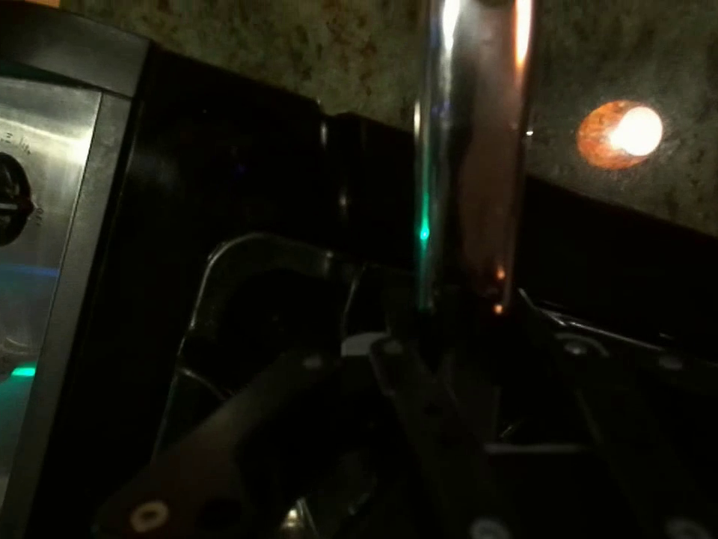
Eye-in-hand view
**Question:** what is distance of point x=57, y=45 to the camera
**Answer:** 24.9 centimetres

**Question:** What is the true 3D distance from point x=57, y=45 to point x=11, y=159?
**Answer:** 6.0 centimetres

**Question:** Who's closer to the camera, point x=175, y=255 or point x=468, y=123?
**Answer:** point x=468, y=123

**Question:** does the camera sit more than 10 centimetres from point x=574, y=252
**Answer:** yes

